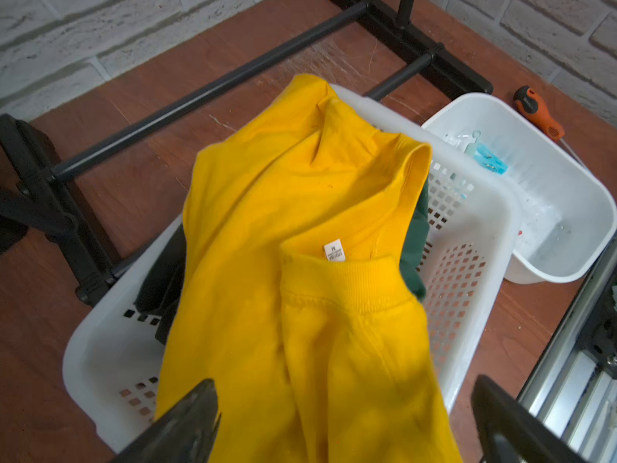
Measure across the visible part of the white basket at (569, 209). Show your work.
True span ≈ 25.5 cm
Edges: (479, 93), (580, 276)
Span in pixels = √((580 − 479)² + (276 − 93)²) = 209 px
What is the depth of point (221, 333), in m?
0.155
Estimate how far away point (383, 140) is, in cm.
22.2
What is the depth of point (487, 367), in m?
0.310
